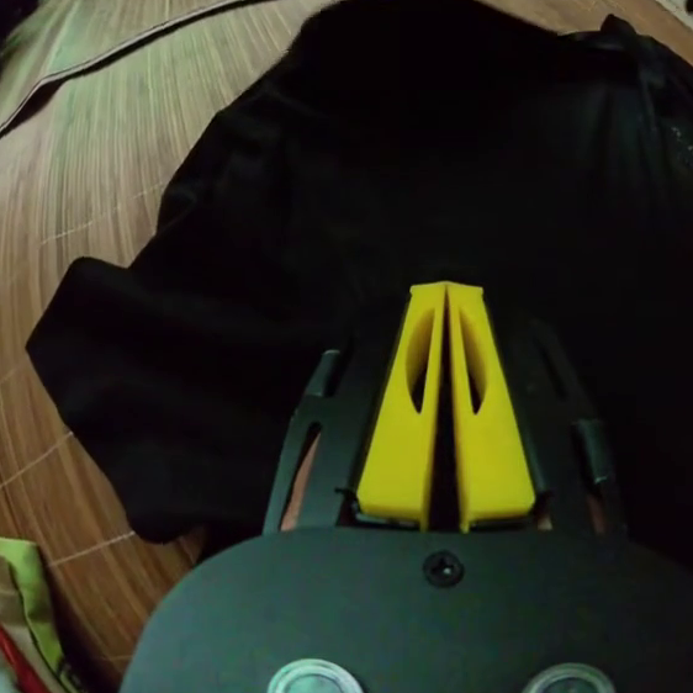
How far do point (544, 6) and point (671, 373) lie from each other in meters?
0.411

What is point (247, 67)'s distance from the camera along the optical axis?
20.4cm

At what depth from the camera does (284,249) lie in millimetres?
171

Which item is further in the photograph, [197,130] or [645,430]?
[197,130]

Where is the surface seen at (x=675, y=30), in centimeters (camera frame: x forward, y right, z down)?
(22.0, 49.8, -51.5)

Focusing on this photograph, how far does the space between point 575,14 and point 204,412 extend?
0.523 m

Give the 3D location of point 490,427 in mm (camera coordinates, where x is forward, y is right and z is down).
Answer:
(72, 31, 19)

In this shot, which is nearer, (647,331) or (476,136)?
(647,331)

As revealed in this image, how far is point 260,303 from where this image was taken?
0.166 metres

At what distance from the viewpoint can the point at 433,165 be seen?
0.176 m

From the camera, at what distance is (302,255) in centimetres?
17.0

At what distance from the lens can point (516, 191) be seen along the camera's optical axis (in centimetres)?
16.7

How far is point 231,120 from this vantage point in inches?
7.22

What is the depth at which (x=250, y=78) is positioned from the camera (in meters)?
0.201

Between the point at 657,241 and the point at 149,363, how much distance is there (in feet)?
0.993

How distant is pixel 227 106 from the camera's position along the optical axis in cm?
19.3

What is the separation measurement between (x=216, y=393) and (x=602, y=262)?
0.212m

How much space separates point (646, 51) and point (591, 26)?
0.084 meters

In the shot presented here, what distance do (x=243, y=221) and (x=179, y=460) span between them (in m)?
0.117

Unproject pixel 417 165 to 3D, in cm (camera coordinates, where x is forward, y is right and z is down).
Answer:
(17.6, 3.6, -10.2)
